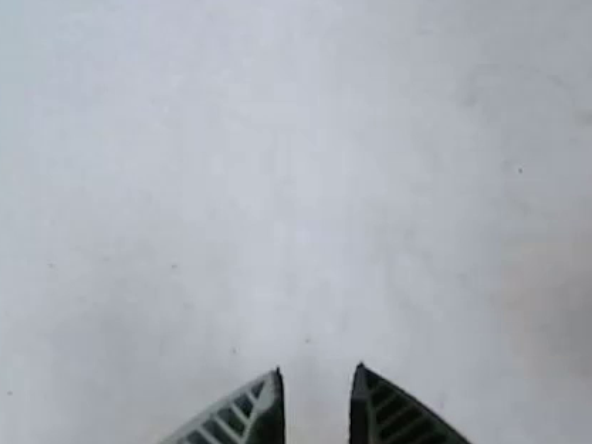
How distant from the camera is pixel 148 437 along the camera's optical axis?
0.199 m

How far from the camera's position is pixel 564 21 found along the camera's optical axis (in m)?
0.212

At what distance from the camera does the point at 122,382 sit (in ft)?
0.688

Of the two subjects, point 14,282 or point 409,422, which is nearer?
point 409,422

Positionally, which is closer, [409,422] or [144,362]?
[409,422]

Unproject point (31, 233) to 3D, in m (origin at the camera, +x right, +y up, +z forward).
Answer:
(-0.097, -0.004, 0.239)

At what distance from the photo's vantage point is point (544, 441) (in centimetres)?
16.7

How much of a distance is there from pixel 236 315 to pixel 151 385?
0.116ft

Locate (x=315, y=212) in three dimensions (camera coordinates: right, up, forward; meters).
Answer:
(0.007, 0.003, 0.213)

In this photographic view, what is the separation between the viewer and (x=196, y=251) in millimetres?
219

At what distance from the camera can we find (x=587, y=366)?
0.574 ft

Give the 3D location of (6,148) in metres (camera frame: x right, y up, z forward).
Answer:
(-0.112, 0.028, 0.254)

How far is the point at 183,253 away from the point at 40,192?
65 mm

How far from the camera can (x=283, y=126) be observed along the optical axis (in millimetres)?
227

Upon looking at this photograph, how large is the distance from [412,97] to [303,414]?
0.109 meters

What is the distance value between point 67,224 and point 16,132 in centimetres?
4.8

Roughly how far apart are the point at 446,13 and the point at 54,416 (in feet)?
0.619

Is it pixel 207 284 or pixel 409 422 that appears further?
pixel 207 284

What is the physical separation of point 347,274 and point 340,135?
49 millimetres

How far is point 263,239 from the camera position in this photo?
0.703 ft

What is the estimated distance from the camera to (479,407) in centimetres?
17.4
